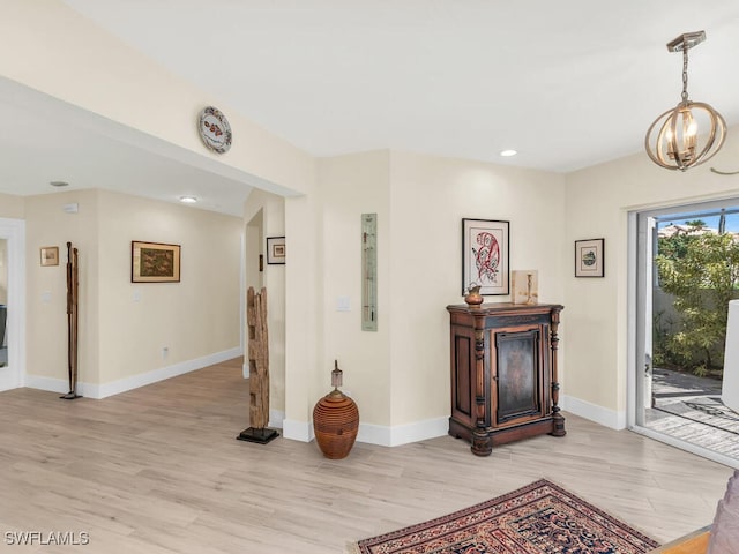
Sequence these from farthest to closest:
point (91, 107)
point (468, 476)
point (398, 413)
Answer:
point (398, 413), point (468, 476), point (91, 107)

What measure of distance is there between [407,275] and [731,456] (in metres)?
2.69

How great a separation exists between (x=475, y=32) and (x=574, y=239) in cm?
273

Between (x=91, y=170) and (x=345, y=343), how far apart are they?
294cm

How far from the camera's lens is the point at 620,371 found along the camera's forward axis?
11.3 ft

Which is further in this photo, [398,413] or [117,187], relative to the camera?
[117,187]

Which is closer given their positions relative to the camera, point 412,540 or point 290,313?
point 412,540

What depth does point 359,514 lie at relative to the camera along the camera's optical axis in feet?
7.45

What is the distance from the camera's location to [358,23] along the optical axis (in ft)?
5.23

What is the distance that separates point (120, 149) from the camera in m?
3.06

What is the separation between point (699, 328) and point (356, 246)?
284 cm

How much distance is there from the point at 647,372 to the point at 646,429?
493mm

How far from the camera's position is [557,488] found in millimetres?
2496

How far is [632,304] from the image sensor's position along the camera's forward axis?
136 inches

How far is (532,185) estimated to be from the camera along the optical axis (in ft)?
12.3

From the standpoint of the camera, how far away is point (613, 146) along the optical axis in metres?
3.09

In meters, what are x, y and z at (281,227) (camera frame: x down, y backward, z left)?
(-0.45, -3.55, 0.81)

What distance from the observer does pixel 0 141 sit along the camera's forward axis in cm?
286

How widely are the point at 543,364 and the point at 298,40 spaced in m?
3.00

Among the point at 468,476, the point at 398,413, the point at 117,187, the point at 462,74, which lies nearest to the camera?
the point at 462,74

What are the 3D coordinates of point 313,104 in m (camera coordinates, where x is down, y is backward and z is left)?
(-1.04, -2.34, 0.34)

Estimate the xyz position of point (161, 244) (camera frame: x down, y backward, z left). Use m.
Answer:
(-0.44, -5.20, 2.80)

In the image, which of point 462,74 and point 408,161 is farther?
point 408,161
